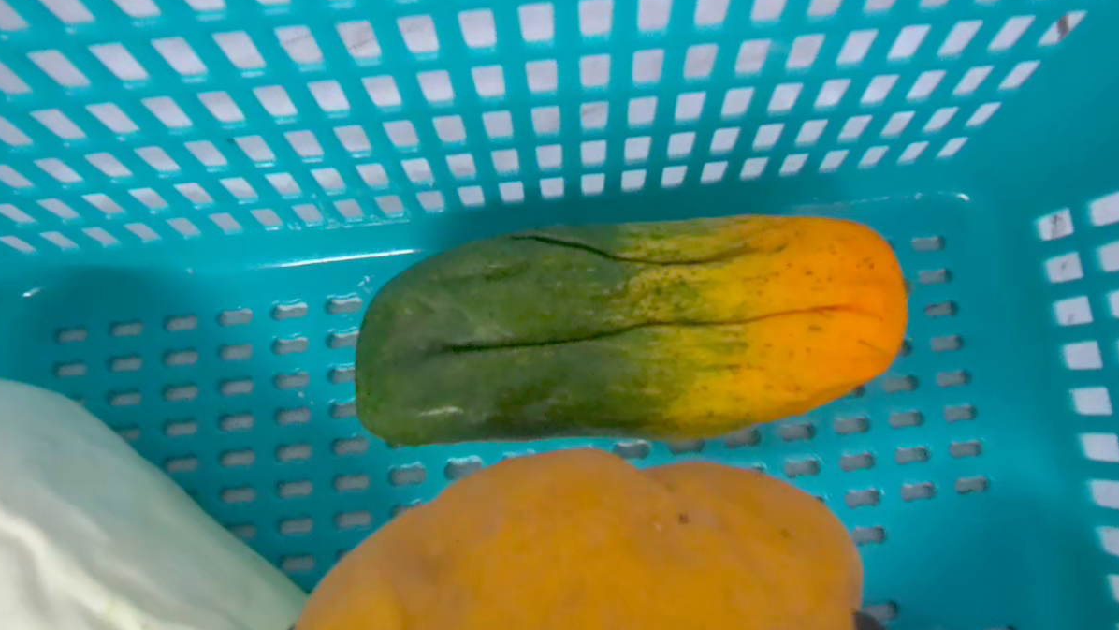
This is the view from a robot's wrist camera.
In a vertically flipped version of this photo, is the teal basket at pixel (122, 64) on the right or left?

left

To protect a centred gripper from the teal basket at pixel (122, 64), on which side should a bumper pad go, left or right?

left

